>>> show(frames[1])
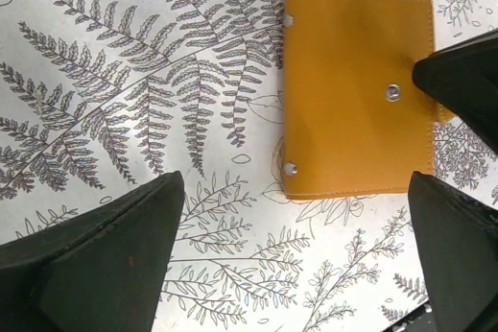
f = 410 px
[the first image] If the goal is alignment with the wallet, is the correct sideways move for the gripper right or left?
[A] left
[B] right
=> [B] right
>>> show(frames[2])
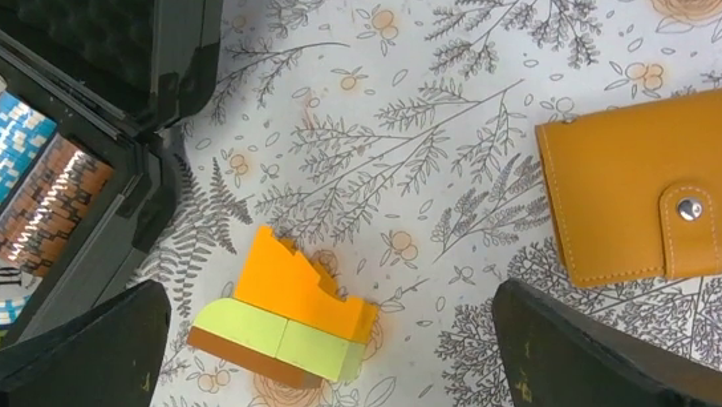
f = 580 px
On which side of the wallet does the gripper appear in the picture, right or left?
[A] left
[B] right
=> [A] left
